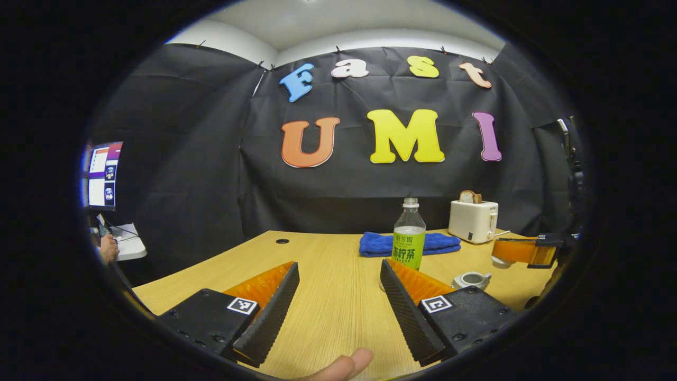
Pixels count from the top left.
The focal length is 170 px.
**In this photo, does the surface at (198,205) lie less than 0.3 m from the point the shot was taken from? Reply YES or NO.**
NO.

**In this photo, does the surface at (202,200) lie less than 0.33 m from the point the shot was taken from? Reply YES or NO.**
NO.

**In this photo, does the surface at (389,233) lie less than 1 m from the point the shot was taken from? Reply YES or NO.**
YES.

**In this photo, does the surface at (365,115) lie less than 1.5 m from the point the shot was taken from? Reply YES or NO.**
YES.

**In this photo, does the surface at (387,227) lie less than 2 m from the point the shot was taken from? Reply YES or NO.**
YES.

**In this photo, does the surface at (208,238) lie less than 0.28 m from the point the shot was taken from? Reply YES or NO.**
NO.

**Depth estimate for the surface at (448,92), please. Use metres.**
0.638 m.

